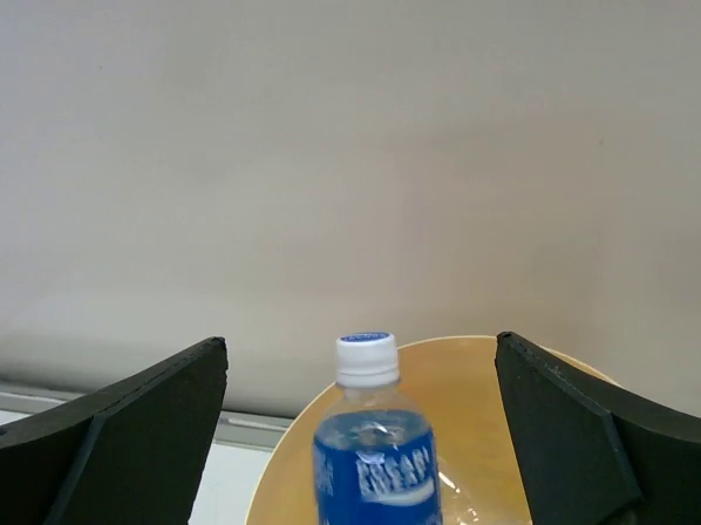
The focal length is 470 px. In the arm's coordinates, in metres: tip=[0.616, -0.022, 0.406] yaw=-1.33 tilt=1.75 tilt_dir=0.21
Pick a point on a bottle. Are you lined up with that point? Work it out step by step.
Bottle: at (373, 442)
Spot straight below the gripper: (400, 466)
Error right in the picture ≈ -0.010 m
Error up in the picture ≈ 0.009 m
Picture right, in the arm's axes = (cos(yaw), sin(yaw)) = (cos(-1.33), sin(-1.33)) = (0.238, -0.971)
Picture up, in the arm's axes = (-sin(yaw), cos(yaw)) = (0.971, 0.238)
Move = error right × picture right + error up × picture up = -0.010 × (0.238, -0.971) + 0.009 × (0.971, 0.238) = (0.006, 0.012) m
Target = tip + move = (0.616, -0.022) + (0.006, 0.012) = (0.622, -0.010) m
Distance to move = √(0.006² + 0.012²) = 0.013 m
Lined up (within 0.02 m)? 0.013 < 0.02, so yes
